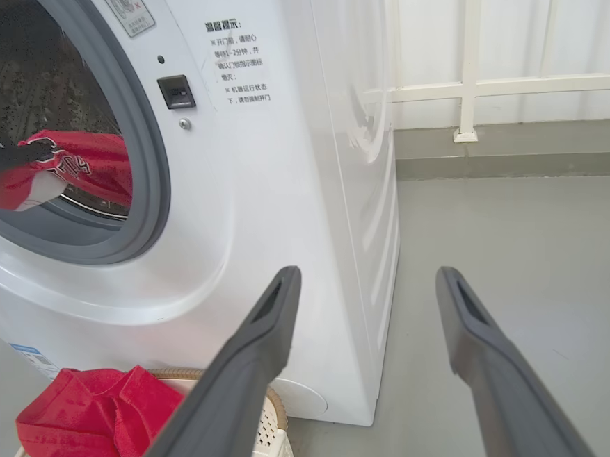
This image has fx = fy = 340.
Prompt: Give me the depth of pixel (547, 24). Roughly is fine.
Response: 0.76 metres

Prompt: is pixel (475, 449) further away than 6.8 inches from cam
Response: Yes

